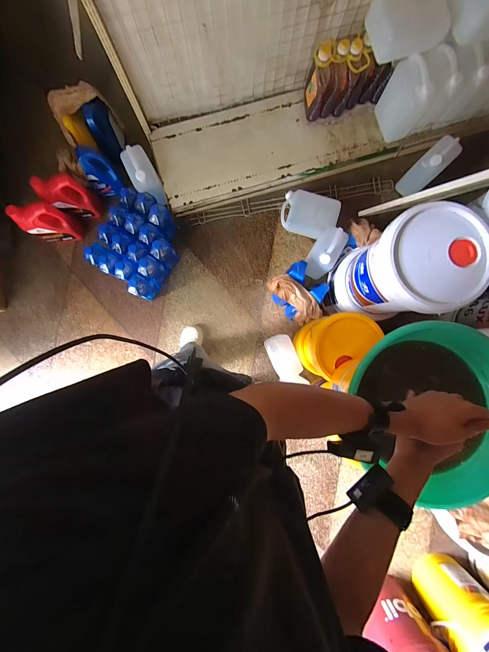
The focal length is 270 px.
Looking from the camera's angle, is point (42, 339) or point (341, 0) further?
point (42, 339)

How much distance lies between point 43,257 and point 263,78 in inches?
60.47

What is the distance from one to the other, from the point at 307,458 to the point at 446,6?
2.09 m

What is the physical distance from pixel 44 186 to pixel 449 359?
1.74m

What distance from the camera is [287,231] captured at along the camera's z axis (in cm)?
153.1

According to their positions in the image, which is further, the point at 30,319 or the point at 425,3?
the point at 30,319

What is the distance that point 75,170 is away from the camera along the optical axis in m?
1.32

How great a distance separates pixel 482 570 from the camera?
144.2 centimetres

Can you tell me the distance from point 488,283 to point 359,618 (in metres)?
0.86

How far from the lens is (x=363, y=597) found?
1.201 ft

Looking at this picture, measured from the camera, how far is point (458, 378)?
0.65 meters

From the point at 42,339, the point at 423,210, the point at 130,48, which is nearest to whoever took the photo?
the point at 423,210

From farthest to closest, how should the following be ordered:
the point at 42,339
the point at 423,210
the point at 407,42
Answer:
the point at 42,339
the point at 407,42
the point at 423,210

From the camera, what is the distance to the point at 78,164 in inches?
51.62

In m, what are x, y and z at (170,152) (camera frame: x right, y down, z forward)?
(-0.378, -0.893, 1.394)

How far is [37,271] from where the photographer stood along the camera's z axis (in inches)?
62.96

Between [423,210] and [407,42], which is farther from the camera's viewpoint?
[407,42]

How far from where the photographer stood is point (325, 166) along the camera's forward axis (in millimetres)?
1391

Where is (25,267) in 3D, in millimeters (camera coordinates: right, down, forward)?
(-1288, -340, 1592)

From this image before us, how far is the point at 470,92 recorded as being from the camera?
1201 millimetres

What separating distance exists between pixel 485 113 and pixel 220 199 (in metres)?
1.37

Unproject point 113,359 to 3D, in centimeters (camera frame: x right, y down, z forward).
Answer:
(-73.4, 19.0, 151.6)

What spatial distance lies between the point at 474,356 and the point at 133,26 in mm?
1507
